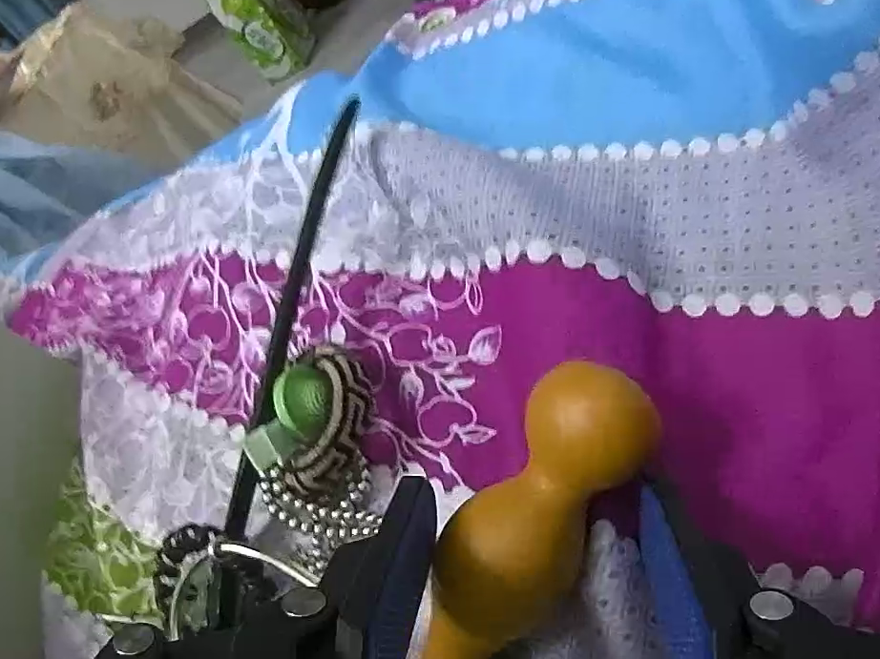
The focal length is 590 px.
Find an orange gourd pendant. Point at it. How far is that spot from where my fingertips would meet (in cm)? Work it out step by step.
Where the fingertips would meet: pixel (532, 503), depth ≈ 12.9 cm
Orange gourd pendant: pixel (534, 517), depth ≈ 10.5 cm
Forward = object depth - fingertip depth = 10.5 - 12.9 = -2.4 cm
Right of the fingertips ≈ 0.0 cm
Down from the fingertips ≈ -0.4 cm
Total distance = sqrt(forward^2 + right^2 + down^2) = sqrt((-2.4)^2 + 0.0^2 + (-0.4)^2) = 2.4 cm
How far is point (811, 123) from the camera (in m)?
0.132
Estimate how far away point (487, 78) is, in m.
0.191
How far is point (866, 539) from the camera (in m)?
0.096
